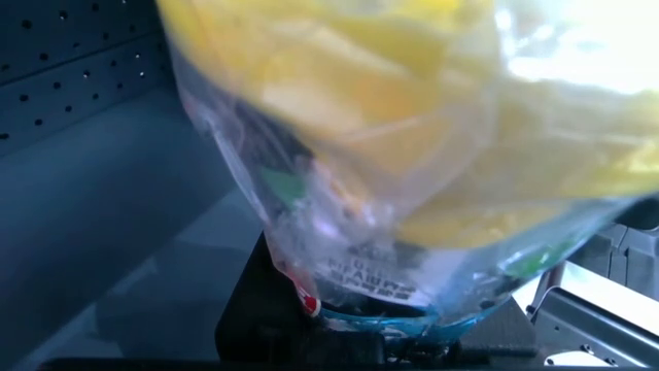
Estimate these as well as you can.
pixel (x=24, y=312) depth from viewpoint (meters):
0.21
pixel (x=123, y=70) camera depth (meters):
0.32
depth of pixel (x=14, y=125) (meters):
0.27
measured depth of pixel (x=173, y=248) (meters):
0.25
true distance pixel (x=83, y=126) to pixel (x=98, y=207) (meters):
0.10
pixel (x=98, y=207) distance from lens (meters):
0.26
